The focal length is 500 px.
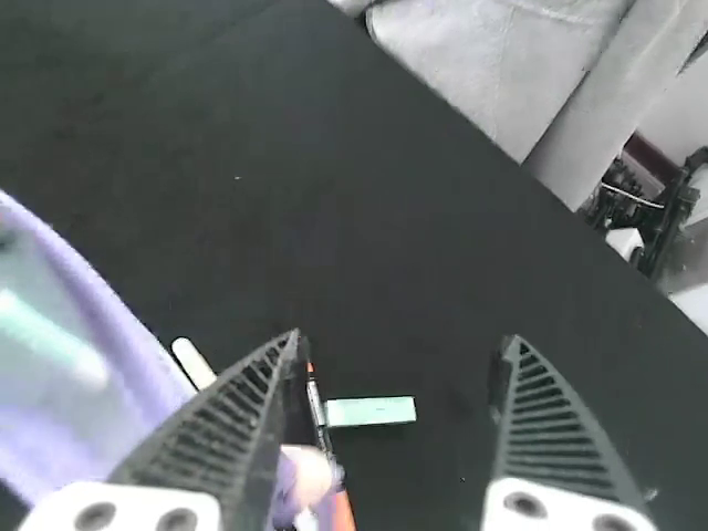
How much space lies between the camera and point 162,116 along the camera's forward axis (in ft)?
1.224

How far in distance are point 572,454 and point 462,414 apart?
0.279m

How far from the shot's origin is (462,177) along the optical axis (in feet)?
1.430

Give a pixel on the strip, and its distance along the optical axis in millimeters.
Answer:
(372, 412), 330 millimeters

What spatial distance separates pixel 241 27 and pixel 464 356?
1.070 feet

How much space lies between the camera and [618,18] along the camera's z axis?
0.444m

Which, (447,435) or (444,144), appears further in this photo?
(444,144)

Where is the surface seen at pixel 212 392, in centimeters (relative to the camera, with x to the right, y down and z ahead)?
(-2.8, 2.8, 10.6)

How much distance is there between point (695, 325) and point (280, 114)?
407mm

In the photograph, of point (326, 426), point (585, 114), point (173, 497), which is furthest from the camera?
point (585, 114)

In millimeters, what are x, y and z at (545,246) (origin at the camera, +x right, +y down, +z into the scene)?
(171, -12, 435)

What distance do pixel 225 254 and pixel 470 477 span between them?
22.4 cm

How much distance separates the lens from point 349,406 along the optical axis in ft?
1.073

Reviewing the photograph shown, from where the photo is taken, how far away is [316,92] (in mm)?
424

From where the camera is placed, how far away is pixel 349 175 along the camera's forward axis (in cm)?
40.2

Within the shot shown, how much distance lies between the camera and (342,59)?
0.446m

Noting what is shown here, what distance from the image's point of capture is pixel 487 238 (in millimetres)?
419

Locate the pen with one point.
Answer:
(316, 403)

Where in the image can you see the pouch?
(55, 365)
